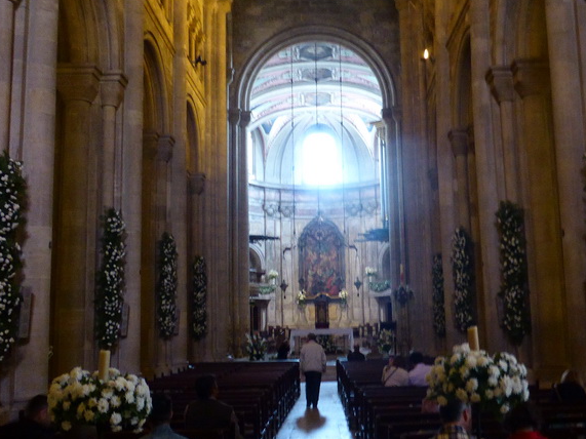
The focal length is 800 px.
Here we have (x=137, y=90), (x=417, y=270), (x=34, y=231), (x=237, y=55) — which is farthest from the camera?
(x=237, y=55)

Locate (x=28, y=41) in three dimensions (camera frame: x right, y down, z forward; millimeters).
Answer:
(-3667, -2480, 11332)

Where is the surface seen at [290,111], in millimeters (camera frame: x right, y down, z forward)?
(-100, -7051, 51875)

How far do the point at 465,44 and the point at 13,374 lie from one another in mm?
13562

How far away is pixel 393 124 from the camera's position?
32227mm

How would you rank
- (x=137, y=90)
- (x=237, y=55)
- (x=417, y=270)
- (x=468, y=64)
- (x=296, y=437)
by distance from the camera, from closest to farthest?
(x=296, y=437)
(x=137, y=90)
(x=468, y=64)
(x=417, y=270)
(x=237, y=55)

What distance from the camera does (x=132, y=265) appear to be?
16.1m

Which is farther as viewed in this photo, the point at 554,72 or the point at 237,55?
the point at 237,55

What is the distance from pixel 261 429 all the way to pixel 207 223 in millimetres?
16254

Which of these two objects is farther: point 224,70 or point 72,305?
point 224,70

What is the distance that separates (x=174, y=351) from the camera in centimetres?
2059

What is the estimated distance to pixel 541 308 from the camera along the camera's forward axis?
14.3m

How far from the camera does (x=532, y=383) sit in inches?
531

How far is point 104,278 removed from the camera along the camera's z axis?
14645 millimetres

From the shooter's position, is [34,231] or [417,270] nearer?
[34,231]

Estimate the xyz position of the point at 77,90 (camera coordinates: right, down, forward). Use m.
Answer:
(-4.14, -2.49, 15.66)

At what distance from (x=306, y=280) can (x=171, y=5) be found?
3140 centimetres

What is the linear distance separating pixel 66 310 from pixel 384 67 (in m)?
21.3

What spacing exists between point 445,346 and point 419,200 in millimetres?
6393

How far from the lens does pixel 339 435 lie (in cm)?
1359

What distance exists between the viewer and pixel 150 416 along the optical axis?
20.8ft

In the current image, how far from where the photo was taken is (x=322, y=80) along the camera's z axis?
1782 inches

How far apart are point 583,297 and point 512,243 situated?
3899 mm
